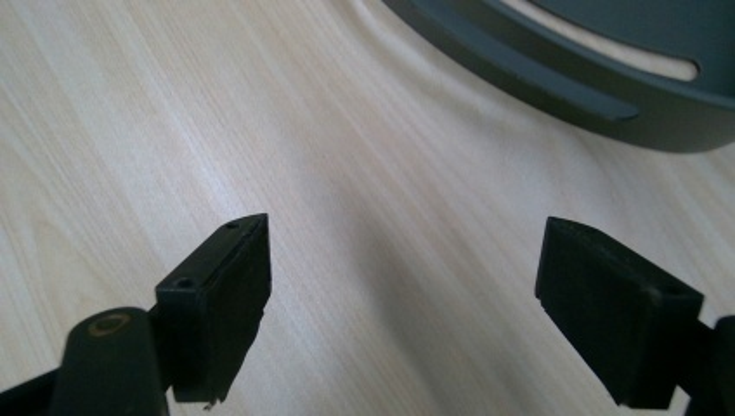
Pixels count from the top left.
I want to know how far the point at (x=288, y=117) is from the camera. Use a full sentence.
The z-distance from the camera to the point at (x=288, y=117) is 14.8 centimetres.
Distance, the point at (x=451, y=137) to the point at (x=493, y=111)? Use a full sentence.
The estimated distance from the point at (x=493, y=111) to the point at (x=451, y=137) is 1.8 centimetres.
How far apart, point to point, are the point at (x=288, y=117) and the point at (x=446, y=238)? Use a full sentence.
Between the point at (x=288, y=117) and the point at (x=446, y=238), the distance is 7.7 centimetres.
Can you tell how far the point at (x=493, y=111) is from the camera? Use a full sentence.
Judging by eye, the point at (x=493, y=111) is 14.1 centimetres from the camera.
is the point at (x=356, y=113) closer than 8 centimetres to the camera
nope
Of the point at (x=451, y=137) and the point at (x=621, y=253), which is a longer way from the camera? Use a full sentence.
Comparing the point at (x=451, y=137) with the point at (x=621, y=253), the object at greater depth is the point at (x=451, y=137).
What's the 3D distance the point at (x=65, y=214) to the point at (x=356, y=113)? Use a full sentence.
The actual distance between the point at (x=65, y=214) and the point at (x=356, y=113) is close to 12.6 centimetres.
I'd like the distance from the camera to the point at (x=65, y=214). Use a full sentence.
From where the picture was taken, the point at (x=65, y=214) is about 15.3 centimetres away.
